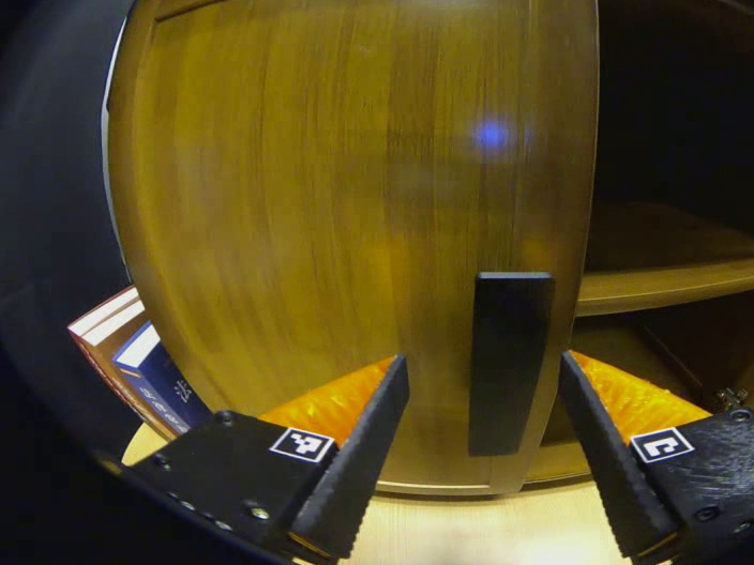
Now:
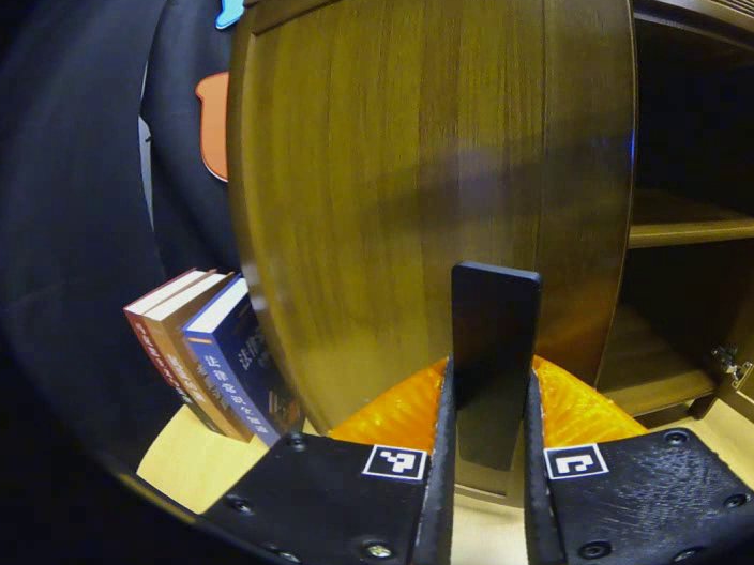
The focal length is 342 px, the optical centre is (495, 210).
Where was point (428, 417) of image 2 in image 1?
on the gripper
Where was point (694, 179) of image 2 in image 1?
[714, 196]
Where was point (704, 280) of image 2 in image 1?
[715, 315]
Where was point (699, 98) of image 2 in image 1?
[726, 100]
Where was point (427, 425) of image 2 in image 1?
on the gripper
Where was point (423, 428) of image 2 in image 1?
on the gripper
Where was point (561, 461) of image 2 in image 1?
on the gripper
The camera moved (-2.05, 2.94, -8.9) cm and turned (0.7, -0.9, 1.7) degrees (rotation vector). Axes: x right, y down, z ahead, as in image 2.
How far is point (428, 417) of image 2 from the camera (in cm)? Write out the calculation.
Match in image 1: it moves with the camera, so can't triangulate
Depth by eye ~ 8.6 cm
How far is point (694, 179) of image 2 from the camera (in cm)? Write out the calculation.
Match in image 1: (714, 196)
Lens distortion: too large to triangulate
Depth by eye ~ 44.7 cm
